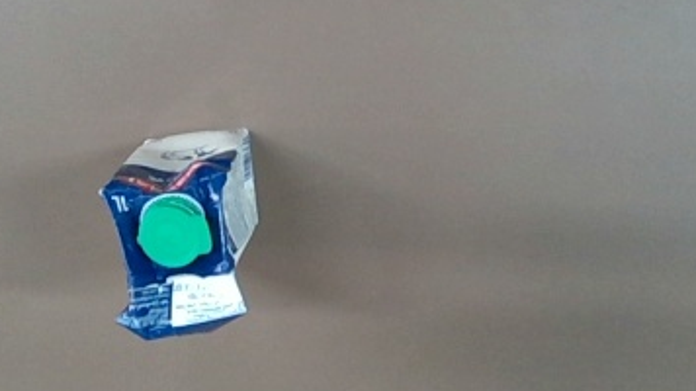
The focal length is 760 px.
Does the green cap at [174, 235] measure less than 7 centimeters from side to side?
yes
Give the depth of the green cap at [174, 235] relative to the camera. Give it in cm.
34.7 centimeters
